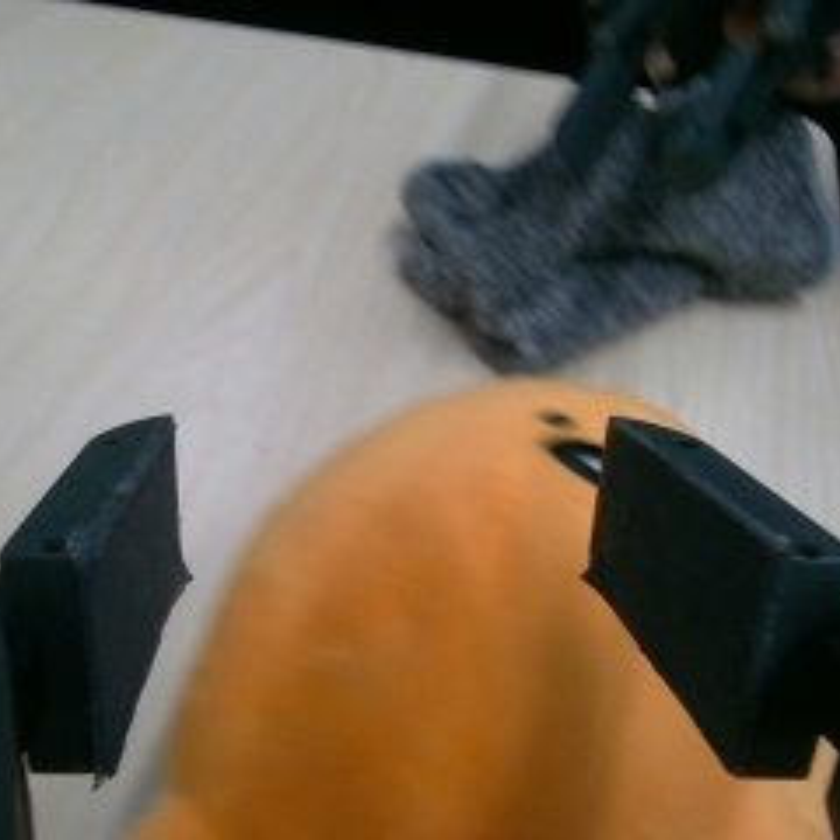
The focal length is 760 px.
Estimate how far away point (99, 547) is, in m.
0.072
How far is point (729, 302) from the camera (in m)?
0.322
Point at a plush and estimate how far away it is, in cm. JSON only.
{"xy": [334, 747], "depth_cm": 11.8}
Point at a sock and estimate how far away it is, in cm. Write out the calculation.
Pixel: (551, 257)
Edges: (411, 284), (819, 187)
Size in pixels = √((819 − 411)² + (284 − 187)²) = 419 px
Real size ≈ 16.8 cm
Distance = focal length × real size ÷ size in pixels = 760 × 16.8 ÷ 419 = 30.5 cm
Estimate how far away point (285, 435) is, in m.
0.276
